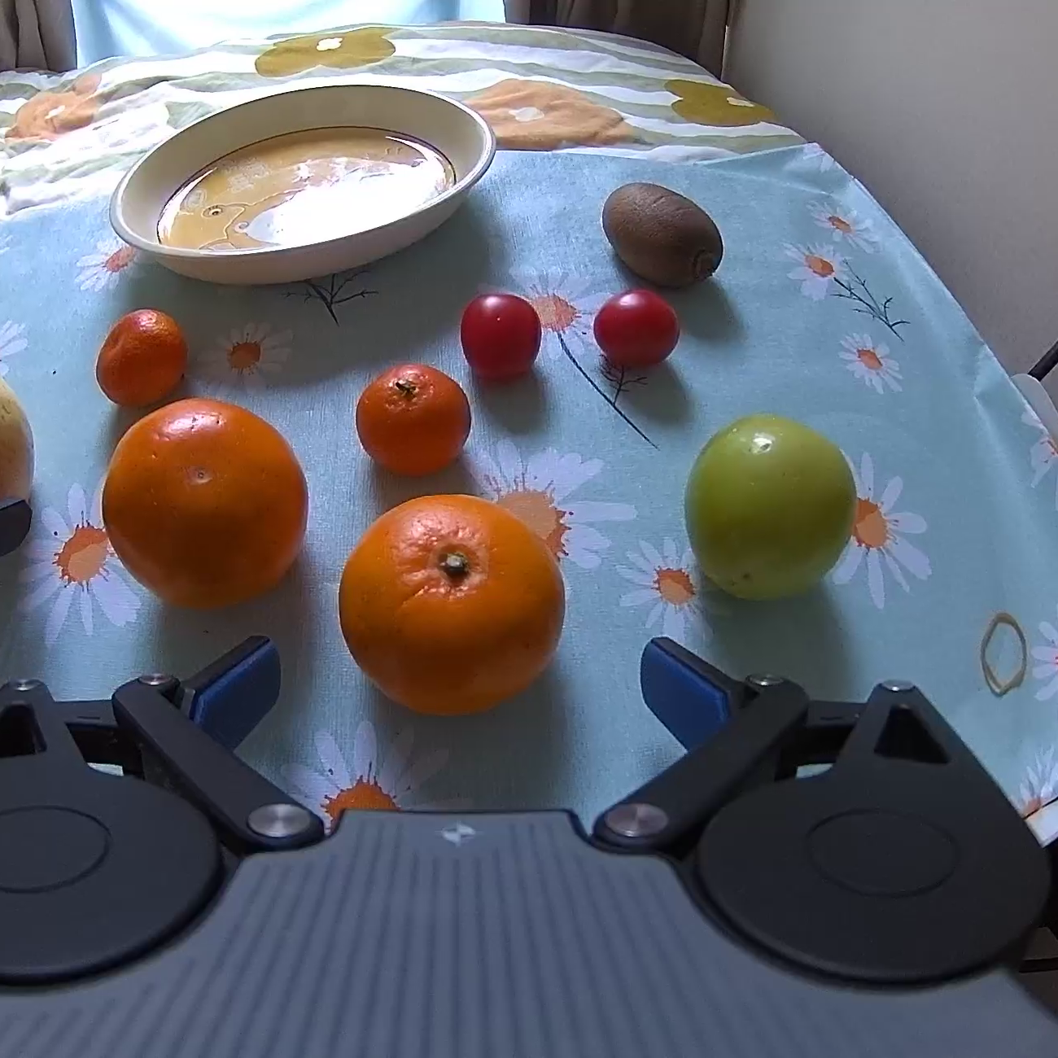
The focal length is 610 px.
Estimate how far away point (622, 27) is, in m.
1.070
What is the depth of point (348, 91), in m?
0.311
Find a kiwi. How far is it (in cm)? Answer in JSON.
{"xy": [653, 225], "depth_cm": 23.9}
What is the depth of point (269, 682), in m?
0.122
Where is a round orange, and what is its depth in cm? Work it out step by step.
Position in the image: (413, 417)
Opposite edges: (356, 420), (470, 420)
Size in the image = 470 - 356 = 114 px
Real size ≈ 3.6 cm
Depth = focal length · real size / size in the image = 610 · 3.6 / 114 = 19.3 cm
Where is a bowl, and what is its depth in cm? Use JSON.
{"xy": [431, 119], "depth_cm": 30.1}
